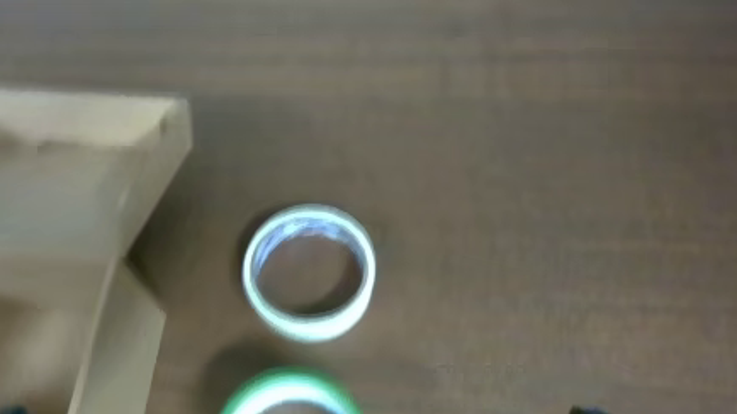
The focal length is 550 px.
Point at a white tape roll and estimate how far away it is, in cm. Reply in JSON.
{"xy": [311, 219], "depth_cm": 40.8}
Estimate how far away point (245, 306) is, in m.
0.395
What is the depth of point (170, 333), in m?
0.389
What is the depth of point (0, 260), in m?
0.322
